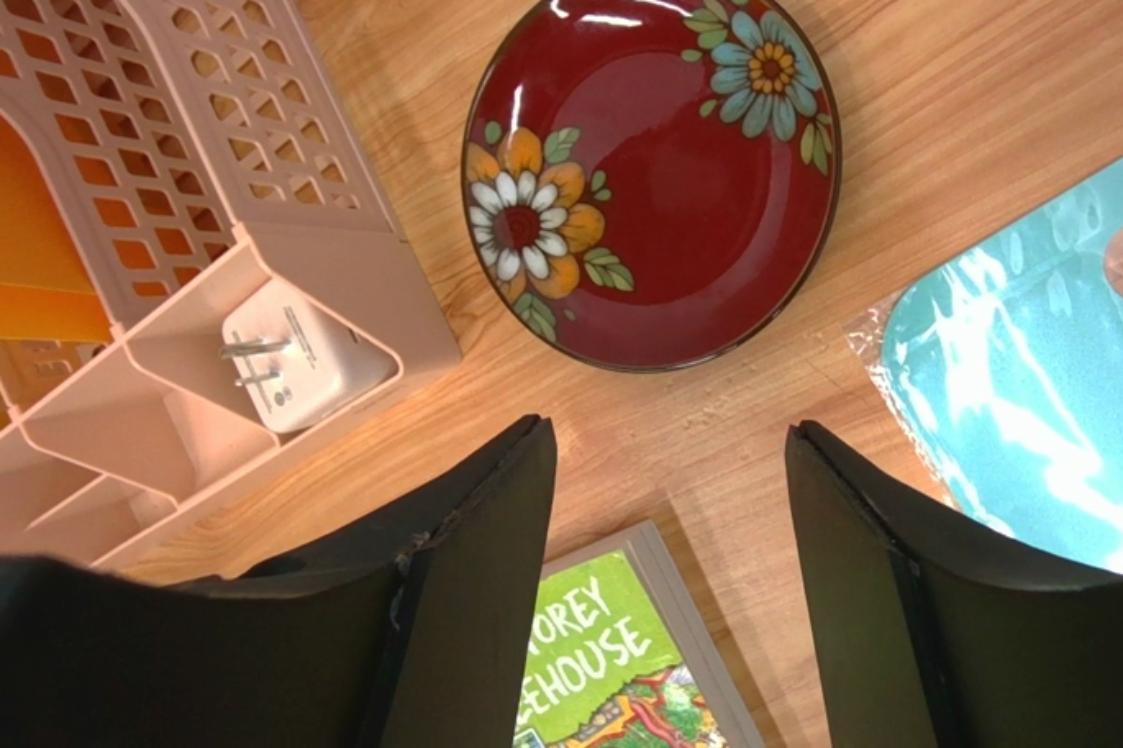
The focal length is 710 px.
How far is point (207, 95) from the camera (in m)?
0.27
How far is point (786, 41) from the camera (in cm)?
25.5
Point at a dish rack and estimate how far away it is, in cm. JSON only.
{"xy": [154, 424], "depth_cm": 35.7}
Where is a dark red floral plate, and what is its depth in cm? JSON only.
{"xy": [654, 145], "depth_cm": 28.6}
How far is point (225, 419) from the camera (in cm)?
35.5
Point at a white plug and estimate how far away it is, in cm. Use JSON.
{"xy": [305, 361], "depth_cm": 28.5}
